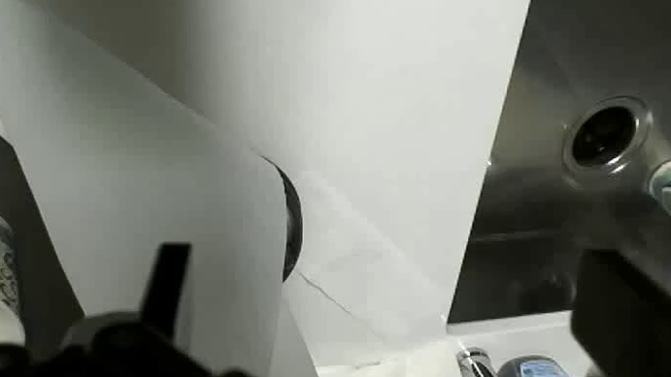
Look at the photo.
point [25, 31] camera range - 43.9 centimeters.
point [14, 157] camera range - 50.1 centimeters.
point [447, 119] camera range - 62.5 centimeters.
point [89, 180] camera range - 43.7 centimeters.
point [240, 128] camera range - 56.5 centimeters.
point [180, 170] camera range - 44.0 centimeters.
